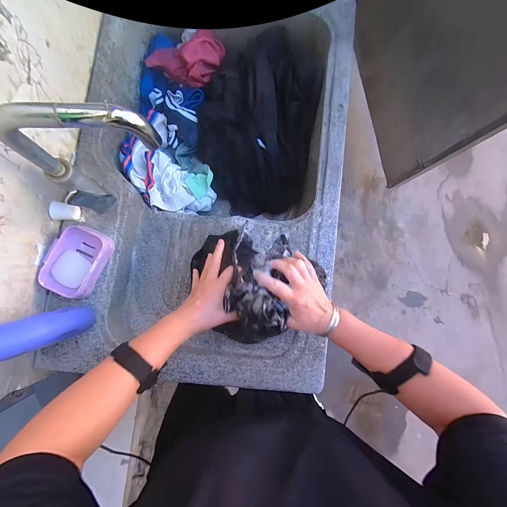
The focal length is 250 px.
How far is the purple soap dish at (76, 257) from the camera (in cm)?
46.0
